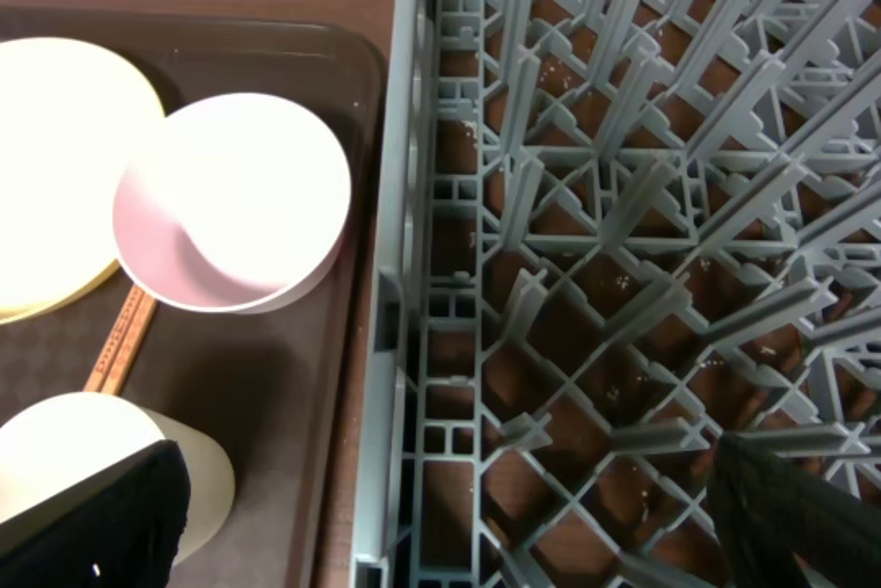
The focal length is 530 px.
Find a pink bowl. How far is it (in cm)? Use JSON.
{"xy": [234, 195], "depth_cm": 29.9}
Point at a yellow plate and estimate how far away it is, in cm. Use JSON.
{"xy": [41, 106], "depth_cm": 32.8}
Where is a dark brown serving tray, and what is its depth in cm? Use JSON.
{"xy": [237, 374], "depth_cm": 27.5}
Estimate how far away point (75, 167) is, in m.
0.32
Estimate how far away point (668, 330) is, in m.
0.28
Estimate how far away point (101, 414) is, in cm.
19.1
